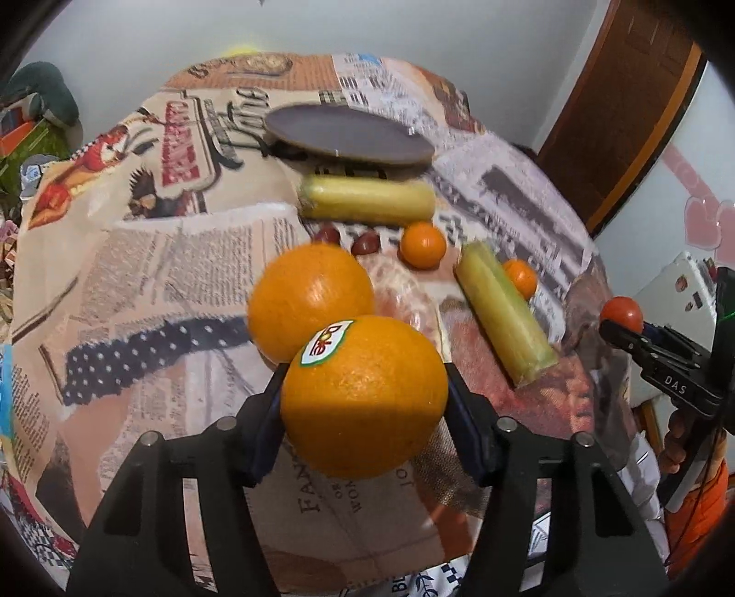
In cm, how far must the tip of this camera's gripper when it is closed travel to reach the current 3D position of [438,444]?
5.8

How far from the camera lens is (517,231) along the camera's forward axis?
271mm

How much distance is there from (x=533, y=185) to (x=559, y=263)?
14.7 cm

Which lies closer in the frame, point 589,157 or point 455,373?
point 455,373

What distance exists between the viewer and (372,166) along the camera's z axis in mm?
263

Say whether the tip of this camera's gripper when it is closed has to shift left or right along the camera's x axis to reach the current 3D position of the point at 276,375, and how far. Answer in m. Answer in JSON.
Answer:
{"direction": "left", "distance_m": 0.034}

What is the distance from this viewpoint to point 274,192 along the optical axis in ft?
0.702

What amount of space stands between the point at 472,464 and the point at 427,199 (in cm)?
19.3

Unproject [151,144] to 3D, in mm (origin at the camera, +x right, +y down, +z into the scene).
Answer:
(-249, -173, 215)

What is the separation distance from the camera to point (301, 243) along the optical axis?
0.195 metres

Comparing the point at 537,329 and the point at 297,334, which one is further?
the point at 537,329

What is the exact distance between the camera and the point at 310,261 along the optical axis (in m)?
0.124

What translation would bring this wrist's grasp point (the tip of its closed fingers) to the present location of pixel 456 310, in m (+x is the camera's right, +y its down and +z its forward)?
(0.062, -0.025, 0.063)

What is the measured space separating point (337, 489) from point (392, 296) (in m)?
0.110

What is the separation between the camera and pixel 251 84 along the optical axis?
0.352 metres

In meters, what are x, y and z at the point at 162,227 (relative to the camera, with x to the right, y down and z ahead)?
(-0.163, -0.054, 0.175)

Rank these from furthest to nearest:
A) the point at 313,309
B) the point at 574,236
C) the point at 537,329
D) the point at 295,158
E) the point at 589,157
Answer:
the point at 589,157
the point at 574,236
the point at 295,158
the point at 537,329
the point at 313,309

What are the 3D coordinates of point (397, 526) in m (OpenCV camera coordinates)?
(0.014, 0.111, 0.102)

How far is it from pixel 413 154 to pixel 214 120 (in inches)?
10.50

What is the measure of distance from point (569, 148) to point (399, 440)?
225.4 cm

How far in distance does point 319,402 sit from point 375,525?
8.4 cm

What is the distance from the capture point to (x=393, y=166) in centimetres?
27.1

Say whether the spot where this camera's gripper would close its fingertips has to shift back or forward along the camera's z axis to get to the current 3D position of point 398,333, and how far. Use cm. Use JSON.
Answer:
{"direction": "back", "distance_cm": 4.1}

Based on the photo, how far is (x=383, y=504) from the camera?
108 mm

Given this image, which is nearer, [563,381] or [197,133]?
[563,381]

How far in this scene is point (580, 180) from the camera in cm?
144.0

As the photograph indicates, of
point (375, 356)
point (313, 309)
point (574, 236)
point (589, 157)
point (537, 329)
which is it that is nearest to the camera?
point (375, 356)
